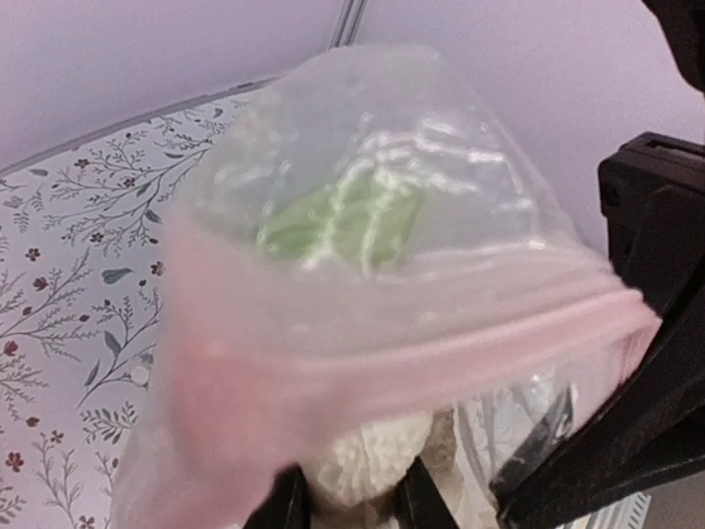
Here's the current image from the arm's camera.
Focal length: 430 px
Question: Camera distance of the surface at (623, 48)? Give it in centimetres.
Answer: The surface at (623, 48) sits about 47.9 centimetres away.

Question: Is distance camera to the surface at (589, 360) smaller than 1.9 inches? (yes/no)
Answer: no

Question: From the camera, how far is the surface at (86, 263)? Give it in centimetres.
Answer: Around 38.2 centimetres.

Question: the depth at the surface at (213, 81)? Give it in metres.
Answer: That's 0.620 metres.

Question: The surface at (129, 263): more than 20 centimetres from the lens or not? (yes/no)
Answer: yes

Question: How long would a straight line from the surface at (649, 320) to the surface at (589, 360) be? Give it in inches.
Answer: ~0.6 inches

